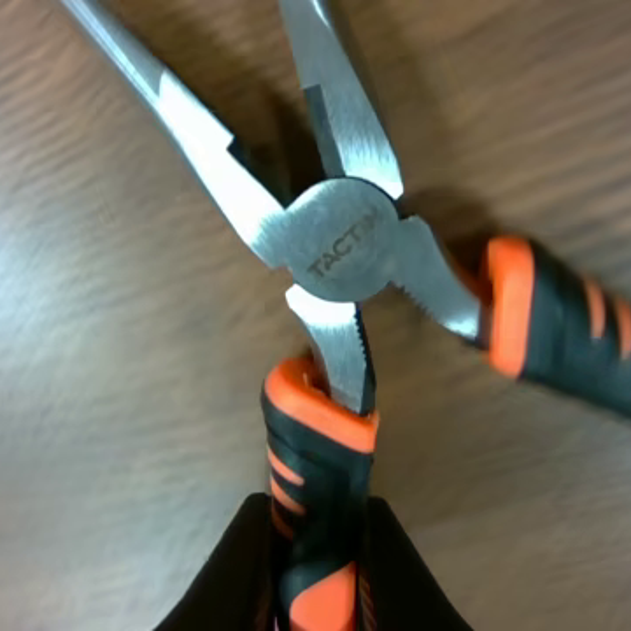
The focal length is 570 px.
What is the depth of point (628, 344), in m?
0.075
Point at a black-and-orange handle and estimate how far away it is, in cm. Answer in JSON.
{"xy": [318, 437], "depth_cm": 7.4}
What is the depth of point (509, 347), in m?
0.075
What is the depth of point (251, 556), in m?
0.070
